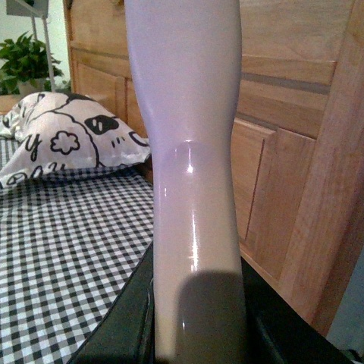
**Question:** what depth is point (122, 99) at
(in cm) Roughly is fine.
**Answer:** 92 cm

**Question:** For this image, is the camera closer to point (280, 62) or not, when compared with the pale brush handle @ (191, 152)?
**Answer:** no

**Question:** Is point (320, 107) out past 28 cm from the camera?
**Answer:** yes

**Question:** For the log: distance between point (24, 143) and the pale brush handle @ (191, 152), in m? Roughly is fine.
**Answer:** 0.74 m

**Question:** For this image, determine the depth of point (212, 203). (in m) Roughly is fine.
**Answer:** 0.08 m

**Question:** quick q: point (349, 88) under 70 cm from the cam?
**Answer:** yes

